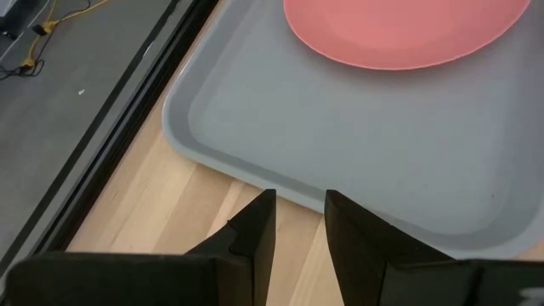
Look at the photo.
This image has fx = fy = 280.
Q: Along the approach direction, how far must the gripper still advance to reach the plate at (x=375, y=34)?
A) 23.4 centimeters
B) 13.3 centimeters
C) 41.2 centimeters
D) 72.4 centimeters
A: A
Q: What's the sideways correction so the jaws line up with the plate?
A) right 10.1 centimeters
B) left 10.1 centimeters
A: A
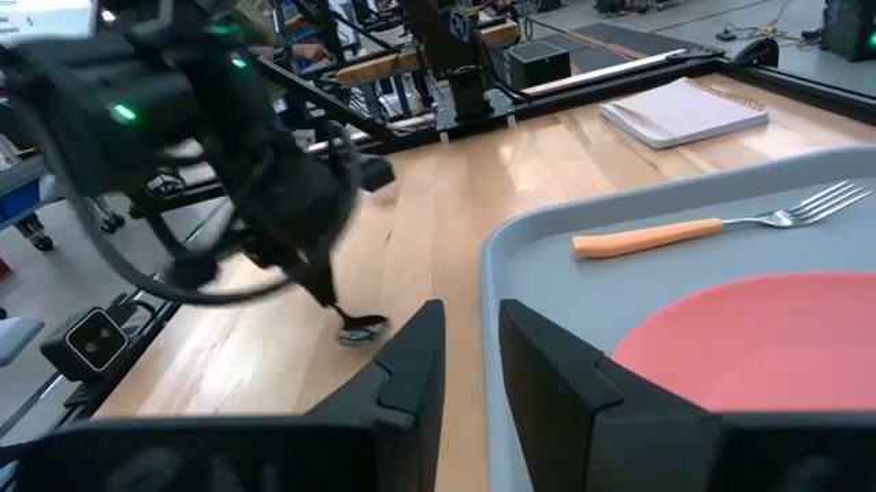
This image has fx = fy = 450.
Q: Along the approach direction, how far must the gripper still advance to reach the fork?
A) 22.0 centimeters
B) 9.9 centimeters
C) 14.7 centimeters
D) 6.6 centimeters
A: A
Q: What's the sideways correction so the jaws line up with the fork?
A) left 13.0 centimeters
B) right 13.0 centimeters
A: B
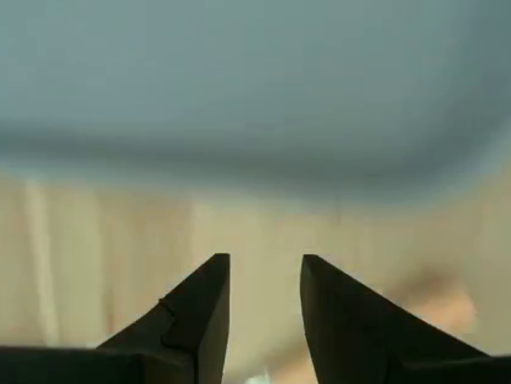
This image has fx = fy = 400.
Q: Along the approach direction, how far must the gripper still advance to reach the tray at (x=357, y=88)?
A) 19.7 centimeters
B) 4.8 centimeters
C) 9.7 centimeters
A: C
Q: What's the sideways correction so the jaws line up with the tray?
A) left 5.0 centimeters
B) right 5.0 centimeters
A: B
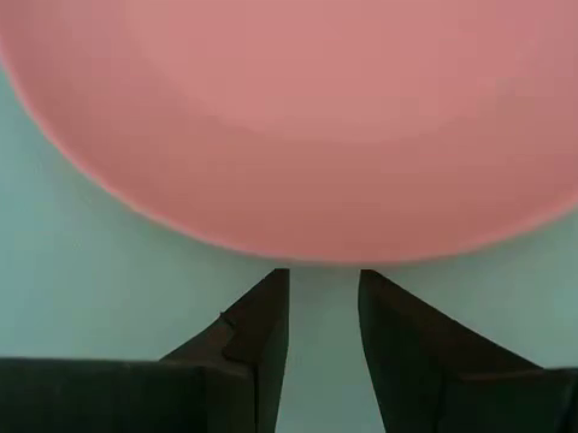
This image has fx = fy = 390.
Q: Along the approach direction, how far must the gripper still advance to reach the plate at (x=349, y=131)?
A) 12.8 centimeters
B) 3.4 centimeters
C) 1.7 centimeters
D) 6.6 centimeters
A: B
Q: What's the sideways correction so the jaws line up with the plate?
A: Right 1.0 centimeters
